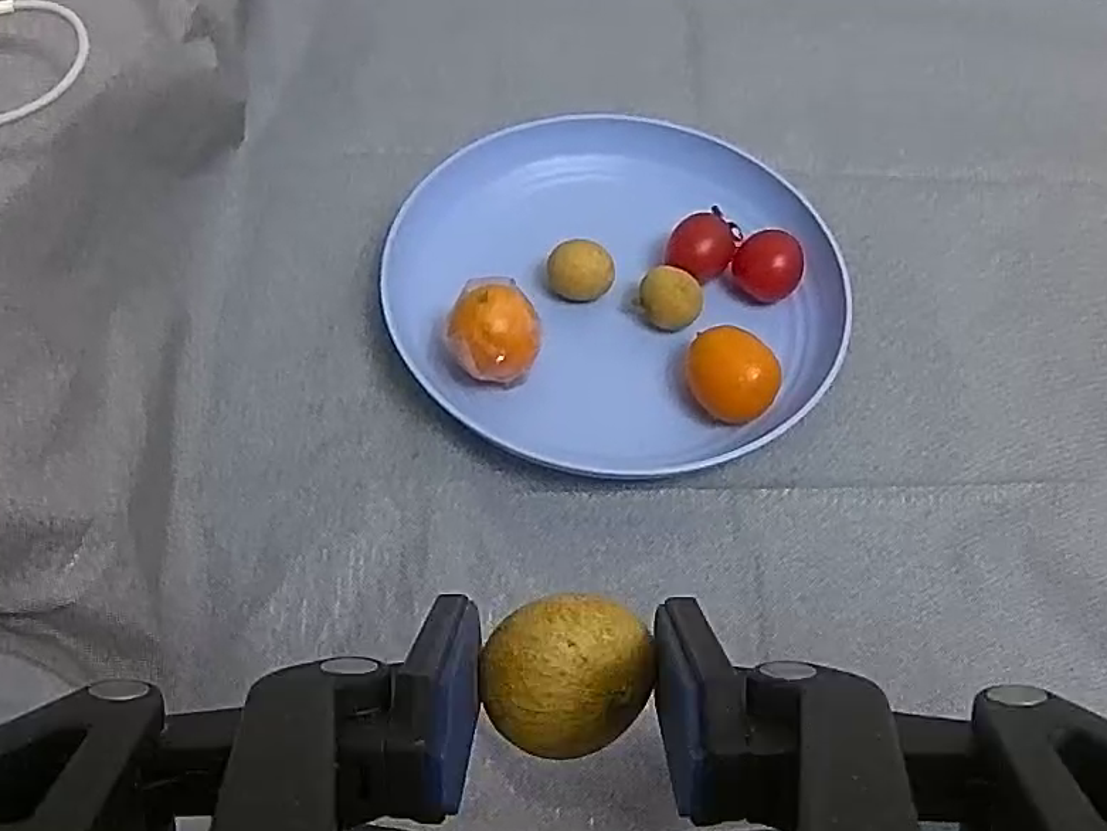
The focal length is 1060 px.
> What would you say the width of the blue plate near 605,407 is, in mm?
194 millimetres
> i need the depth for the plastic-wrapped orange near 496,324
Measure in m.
0.397 metres
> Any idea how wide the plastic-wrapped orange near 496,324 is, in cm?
3.7 centimetres
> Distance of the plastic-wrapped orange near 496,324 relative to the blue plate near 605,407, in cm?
5.6 centimetres
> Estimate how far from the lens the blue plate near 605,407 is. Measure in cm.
41.5 centimetres
